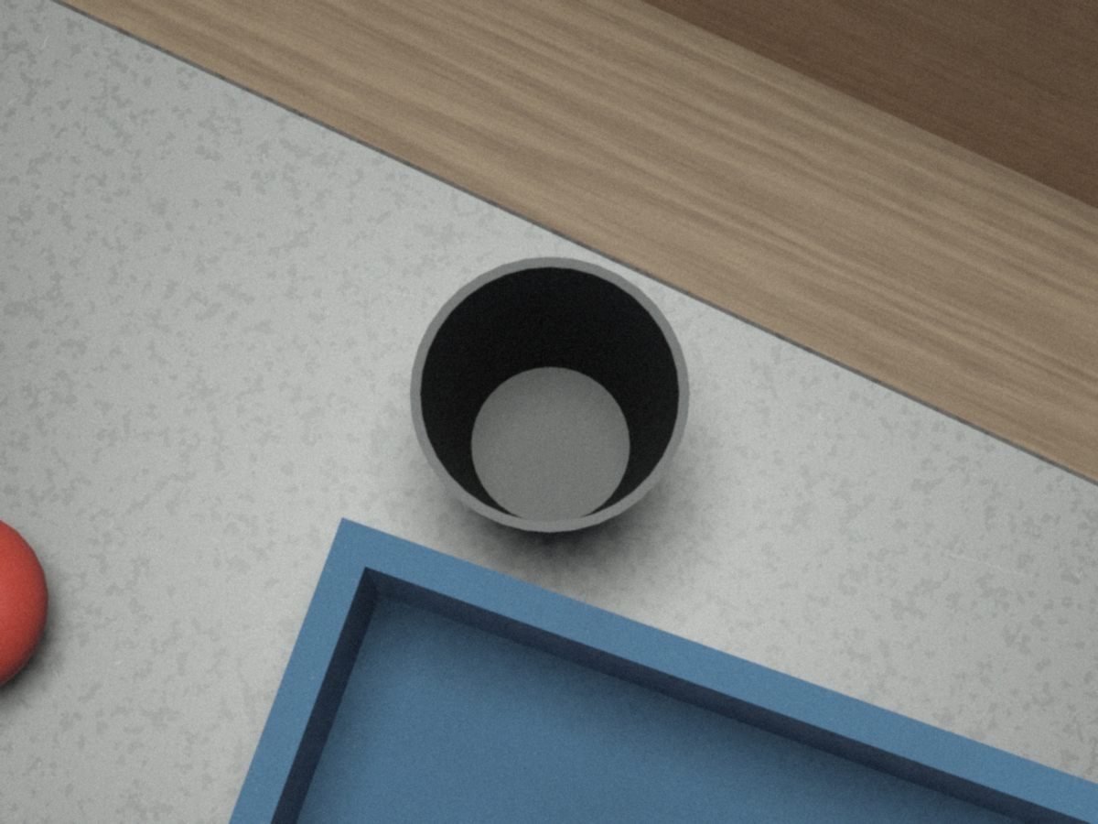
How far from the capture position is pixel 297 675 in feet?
2.706

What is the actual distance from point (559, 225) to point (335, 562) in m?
0.927

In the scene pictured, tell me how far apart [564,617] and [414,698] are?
3.46 inches

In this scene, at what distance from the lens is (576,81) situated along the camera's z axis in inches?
69.20

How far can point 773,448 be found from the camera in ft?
2.992

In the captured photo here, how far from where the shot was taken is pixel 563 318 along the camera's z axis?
867mm

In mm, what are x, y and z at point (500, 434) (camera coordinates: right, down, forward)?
(-16, 7, 909)

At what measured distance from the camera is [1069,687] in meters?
0.898

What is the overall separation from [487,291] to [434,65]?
0.946 meters

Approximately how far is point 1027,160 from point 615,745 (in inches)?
35.61

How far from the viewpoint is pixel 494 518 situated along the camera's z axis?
0.813m

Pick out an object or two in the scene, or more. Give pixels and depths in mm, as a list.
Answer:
- cup (549, 395): 911 mm

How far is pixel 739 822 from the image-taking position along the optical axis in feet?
2.914

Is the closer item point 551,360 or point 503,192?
point 551,360

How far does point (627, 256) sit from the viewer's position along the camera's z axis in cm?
173.8

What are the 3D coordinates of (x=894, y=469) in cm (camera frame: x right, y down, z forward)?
(11.1, 1.8, 91.1)

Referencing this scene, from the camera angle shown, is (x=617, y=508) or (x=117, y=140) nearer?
(x=617, y=508)

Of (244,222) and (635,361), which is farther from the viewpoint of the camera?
(244,222)
